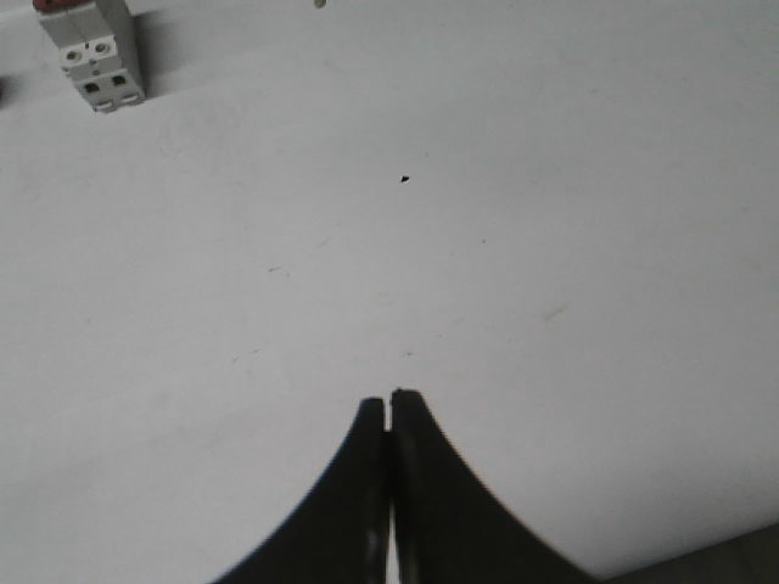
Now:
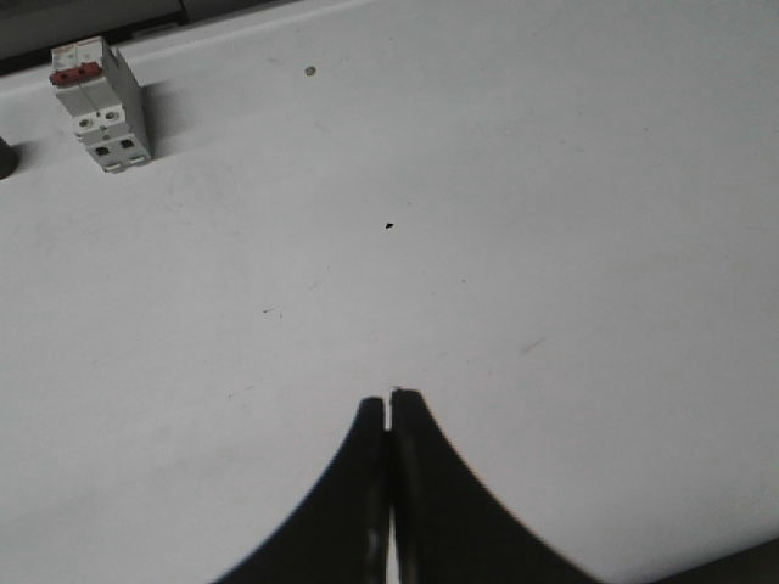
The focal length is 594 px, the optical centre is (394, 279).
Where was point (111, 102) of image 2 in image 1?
[101, 33]
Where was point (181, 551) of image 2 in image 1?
[183, 521]
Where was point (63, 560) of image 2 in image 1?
[59, 527]
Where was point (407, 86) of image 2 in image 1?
[425, 24]
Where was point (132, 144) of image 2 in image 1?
[124, 80]
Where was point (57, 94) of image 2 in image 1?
[41, 21]
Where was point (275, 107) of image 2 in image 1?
[280, 43]
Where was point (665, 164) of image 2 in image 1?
[704, 121]
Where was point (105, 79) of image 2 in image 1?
[94, 6]
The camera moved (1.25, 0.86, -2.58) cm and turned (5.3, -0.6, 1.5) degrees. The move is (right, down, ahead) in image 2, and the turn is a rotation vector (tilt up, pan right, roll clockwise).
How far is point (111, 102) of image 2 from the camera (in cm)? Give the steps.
Same point in image 1: (101, 33)
Lens distortion: small
Without the rotation = (101, 33) rotated by (-5.3, 0.6, -1.5) degrees = (113, 103)
Parallax in x = 113 - 111 = 2 px, too small to triangulate
Estimated depth ≈ 43.7 cm
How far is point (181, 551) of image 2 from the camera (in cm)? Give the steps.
Same point in image 1: (183, 521)
Lens distortion: small
Without the rotation = (183, 521) rotated by (-5.3, 0.6, -1.5) degrees = (188, 592)
Parallax in y = 592 - 551 = 41 px
Pixels from centre = 592 - 279 = 313 px
Depth = (focal length × move down - pixels from centre × move ahead) / parallax = (594 × 0.86 - 313 × (-2.58)) / 41 = (510.84 - (-807.54)) / 41 = 1318.38 / 41 = 32.2 cm
